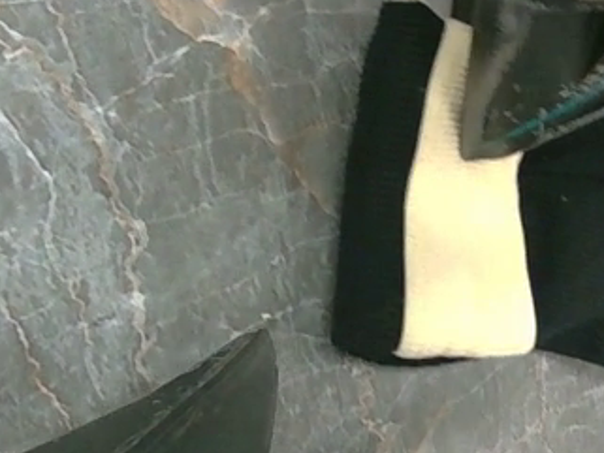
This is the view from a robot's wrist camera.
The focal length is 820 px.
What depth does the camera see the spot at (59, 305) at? about 0.162 m
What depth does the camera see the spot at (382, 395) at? about 0.203 m
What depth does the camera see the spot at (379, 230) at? about 0.179 m
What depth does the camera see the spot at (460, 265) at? about 0.182 m
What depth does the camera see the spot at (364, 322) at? about 0.182 m
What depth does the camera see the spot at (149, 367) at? about 0.172 m
